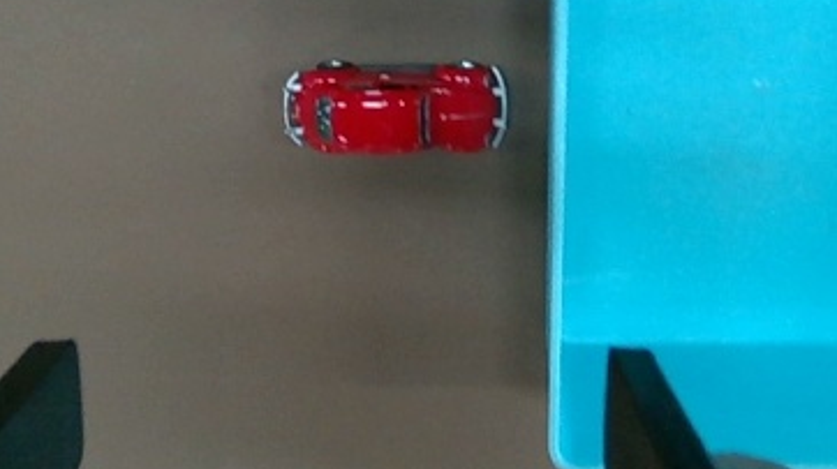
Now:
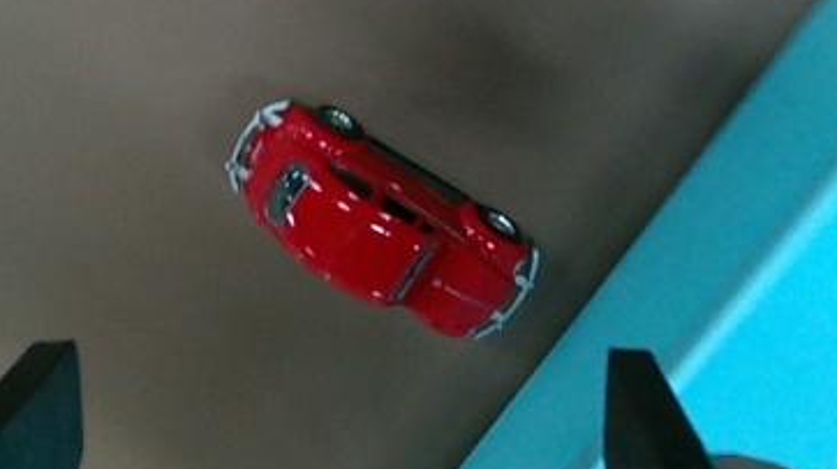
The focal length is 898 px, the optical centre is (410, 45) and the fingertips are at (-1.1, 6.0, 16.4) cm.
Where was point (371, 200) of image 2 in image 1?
[374, 89]
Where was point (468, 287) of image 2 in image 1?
[464, 108]
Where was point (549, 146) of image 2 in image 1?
[463, 13]
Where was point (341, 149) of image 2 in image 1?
[342, 75]
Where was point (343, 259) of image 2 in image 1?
[385, 138]
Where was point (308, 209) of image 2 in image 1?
[344, 121]
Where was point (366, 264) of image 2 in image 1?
[398, 132]
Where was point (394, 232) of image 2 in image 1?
[397, 100]
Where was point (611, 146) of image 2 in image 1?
out of view
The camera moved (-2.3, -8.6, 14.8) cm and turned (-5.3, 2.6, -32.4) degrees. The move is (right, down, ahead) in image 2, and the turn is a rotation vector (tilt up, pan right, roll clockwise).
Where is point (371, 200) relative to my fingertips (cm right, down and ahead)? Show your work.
Same point in image 1: (374, 89)
Lens distortion: small
Corrected for the turn = (374, 89) rotated by (5.3, -2.6, 32.4) degrees = (340, -27)
Shift in y = -27 - 200 = -227 px
Pixels from centre = -27 - 45 = -72 px
Depth = (focal length * move down - pixels from centre * move ahead) / shift = (898 * (-8.6) - (-72) * 14.8) / (-227) = (-7722.8 - (-1065.6)) / (-227) = -6657.2 / (-227) = 29.3 cm
Right of the camera = (x - centre x) * depth / focal length = (371 - 410) * 29.3 / 898 = -1.3 cm
Down from the camera = (y - centre y) * depth / focal length = (200 - 45) * 29.3 / 898 = 5.1 cm
Offset = (right, down, depth) - fingertips = (-1.3, 5.1, 29.3) - (-1.1, 6.0, 16.4) = (-0.2, -0.9, 12.9) cm
Would closing now pinch that exact spot? no
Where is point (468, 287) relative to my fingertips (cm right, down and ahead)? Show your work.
Same point in image 1: (464, 108)
Lens distortion: small
Corrected for the turn = (464, 108) rotated by (5.3, -2.6, 32.4) degrees = (406, 37)
Shift in y = 37 - 287 = -250 px
Pixels from centre = 37 - 45 = -8 px
Depth = (focal length * move down - pixels from centre * move ahead) / shift = (898 * (-8.6) - (-8) * 14.8) / (-250) = (-7722.8 - (-118.4)) / (-250) = -7604.4 / (-250) = 30.4 cm
Right of the camera = (x - centre x) * depth / focal length = (468 - 410) * 30.4 / 898 = 2.0 cm
Down from the camera = (y - centre y) * depth / focal length = (287 - 45) * 30.4 / 898 = 8.2 cm
Offset = (right, down, depth) - fingertips = (2.0, 8.2, 30.4) - (-1.1, 6.0, 16.4) = (3.1, 2.2, 14.0) cm
Would closing now pinch that exact spot? no
